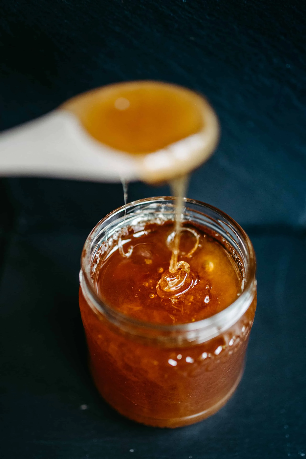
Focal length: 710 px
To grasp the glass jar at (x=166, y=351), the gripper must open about 6.5 cm.
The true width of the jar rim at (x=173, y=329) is 6.5 cm.
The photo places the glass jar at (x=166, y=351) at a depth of 26.4 cm.
